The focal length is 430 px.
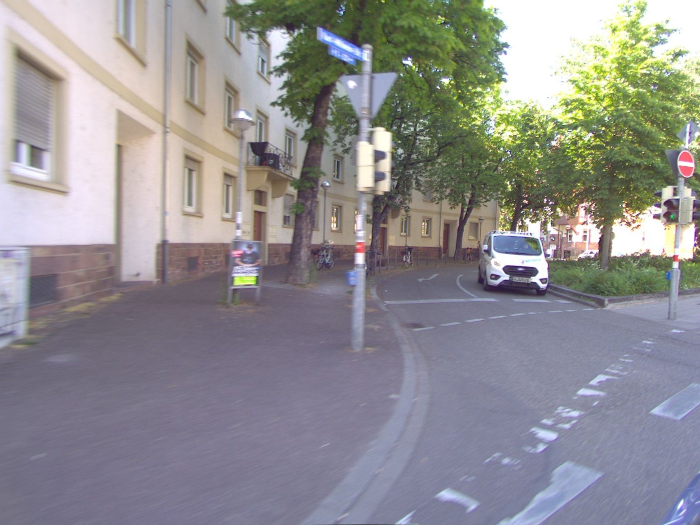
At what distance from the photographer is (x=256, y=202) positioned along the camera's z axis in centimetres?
1962

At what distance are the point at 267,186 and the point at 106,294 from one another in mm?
11949

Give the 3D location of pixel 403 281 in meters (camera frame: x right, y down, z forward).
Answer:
(2.15, 0.72, 17.34)

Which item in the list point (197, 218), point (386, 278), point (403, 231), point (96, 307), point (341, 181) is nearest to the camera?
point (96, 307)

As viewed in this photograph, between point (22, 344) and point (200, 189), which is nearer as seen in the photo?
point (22, 344)

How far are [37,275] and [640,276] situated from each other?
1513 centimetres

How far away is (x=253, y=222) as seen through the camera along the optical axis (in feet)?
62.3

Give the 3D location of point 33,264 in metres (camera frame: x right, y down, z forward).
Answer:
(-4.27, 0.03, 6.02)

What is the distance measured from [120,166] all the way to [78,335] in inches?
225

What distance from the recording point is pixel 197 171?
13.5 m

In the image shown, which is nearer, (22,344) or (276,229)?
(22,344)

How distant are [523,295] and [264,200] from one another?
38.4 feet

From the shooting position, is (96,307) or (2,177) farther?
(96,307)

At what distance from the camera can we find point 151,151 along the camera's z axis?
10.4 m

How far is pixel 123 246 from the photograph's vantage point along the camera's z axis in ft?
33.6

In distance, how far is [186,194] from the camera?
1296cm

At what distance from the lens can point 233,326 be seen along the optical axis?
687cm

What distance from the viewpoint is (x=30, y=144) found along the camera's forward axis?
20.3ft

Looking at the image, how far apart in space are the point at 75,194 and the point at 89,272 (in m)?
1.29

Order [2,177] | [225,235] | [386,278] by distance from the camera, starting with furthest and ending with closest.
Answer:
[386,278] > [225,235] > [2,177]

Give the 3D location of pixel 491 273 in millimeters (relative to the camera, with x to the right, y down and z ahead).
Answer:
(4596, 332, 13872)

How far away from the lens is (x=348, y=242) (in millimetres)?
28839

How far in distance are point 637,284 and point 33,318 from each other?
14990 mm
